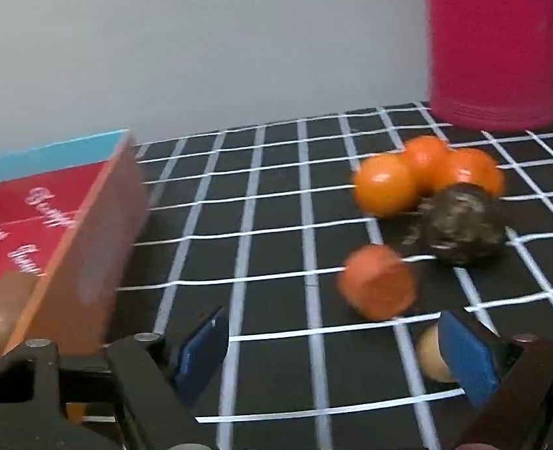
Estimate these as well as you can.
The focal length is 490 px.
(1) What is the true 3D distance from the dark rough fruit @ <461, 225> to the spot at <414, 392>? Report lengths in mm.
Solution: Straight line: 91 mm.
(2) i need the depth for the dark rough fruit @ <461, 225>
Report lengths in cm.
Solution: 23.3 cm.
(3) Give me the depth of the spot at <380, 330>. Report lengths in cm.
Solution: The camera is 21.8 cm from the spot at <380, 330>.
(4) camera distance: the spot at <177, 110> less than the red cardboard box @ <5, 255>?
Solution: no
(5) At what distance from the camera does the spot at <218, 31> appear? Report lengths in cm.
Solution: The depth is 46.9 cm.
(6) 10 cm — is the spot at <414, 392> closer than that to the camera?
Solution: no
